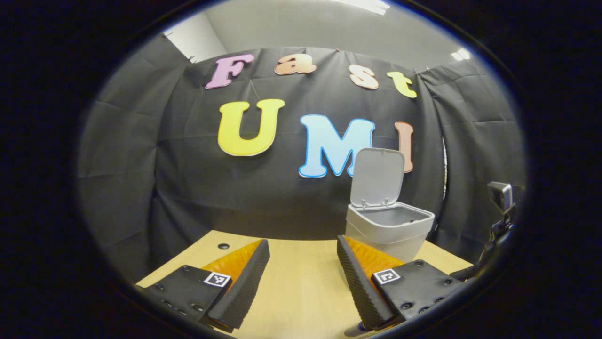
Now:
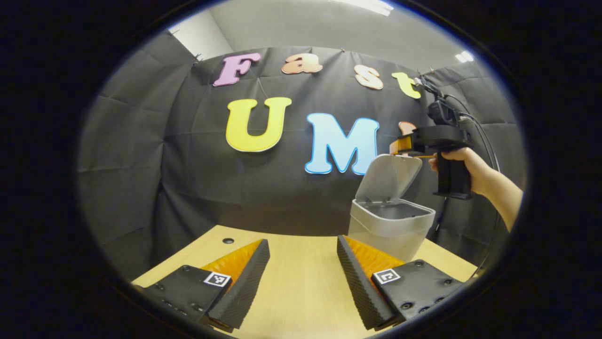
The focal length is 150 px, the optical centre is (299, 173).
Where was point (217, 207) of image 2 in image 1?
[211, 212]
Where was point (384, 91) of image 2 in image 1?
[379, 91]
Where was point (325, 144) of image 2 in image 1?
[319, 147]
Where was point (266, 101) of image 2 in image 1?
[258, 104]
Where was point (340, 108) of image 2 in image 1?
[334, 110]
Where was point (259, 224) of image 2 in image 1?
[255, 229]
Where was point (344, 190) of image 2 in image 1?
[340, 194]
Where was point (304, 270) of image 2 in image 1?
[301, 276]
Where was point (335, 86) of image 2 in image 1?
[329, 86]
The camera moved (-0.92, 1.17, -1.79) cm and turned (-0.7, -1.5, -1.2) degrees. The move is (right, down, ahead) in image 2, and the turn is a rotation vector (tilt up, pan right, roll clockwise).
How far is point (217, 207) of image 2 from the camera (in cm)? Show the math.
Match in image 1: (211, 212)
Lens distortion: too large to triangulate
Depth by eye ≈ 74.0 cm
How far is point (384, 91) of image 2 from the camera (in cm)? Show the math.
Match in image 1: (379, 91)
Lens distortion: too large to triangulate
Depth by eye ≈ 70.9 cm
